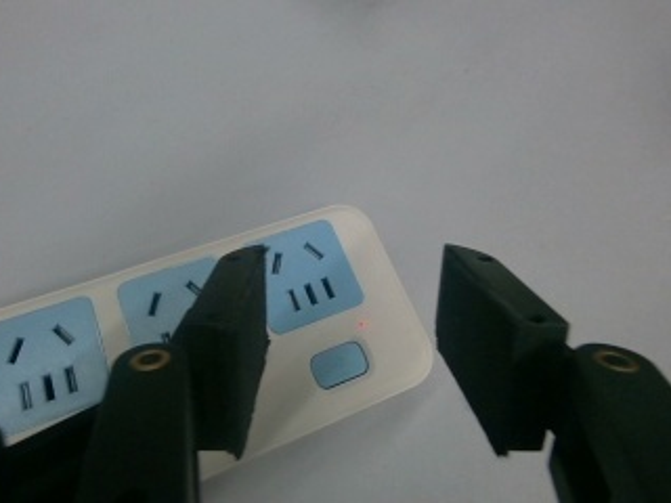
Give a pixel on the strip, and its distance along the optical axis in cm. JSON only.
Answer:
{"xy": [319, 281], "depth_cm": 15.7}

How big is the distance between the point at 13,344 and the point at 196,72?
15.0 cm

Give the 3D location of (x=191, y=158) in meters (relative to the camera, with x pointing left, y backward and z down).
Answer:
(0.065, -0.203, -0.042)

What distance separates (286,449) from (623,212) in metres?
0.194

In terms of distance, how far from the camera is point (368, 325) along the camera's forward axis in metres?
0.154

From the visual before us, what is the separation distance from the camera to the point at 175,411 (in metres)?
0.059

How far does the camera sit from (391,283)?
161 millimetres

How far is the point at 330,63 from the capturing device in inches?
9.32

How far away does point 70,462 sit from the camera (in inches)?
2.42

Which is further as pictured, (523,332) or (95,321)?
(95,321)

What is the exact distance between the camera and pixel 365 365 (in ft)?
0.487

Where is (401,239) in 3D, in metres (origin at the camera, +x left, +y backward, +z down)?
(-0.029, -0.204, -0.005)

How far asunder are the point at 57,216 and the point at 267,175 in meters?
0.090

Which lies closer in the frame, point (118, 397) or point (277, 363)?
point (118, 397)

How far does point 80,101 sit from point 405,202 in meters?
0.158

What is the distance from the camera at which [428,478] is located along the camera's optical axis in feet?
0.552

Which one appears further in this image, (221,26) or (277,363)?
(221,26)

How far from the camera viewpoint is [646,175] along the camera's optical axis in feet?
0.790
